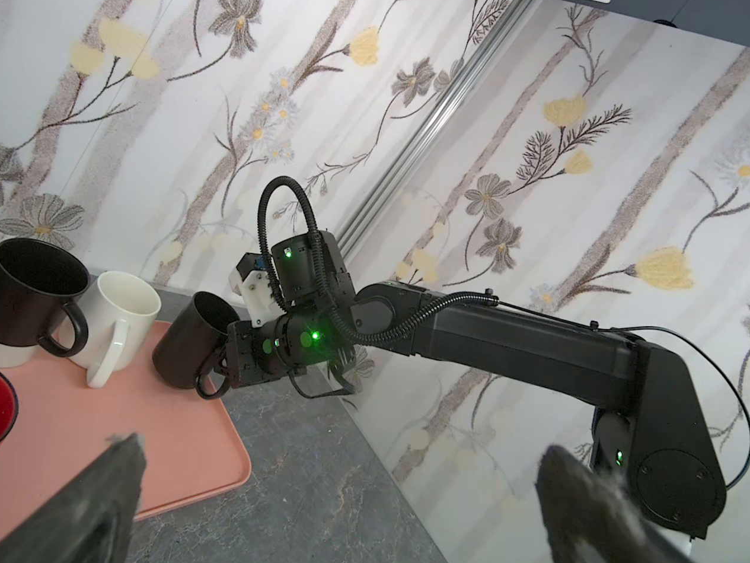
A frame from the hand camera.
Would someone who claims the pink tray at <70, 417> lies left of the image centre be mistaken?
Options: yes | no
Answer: no
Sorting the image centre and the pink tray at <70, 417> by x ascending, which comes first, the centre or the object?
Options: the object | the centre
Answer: the object
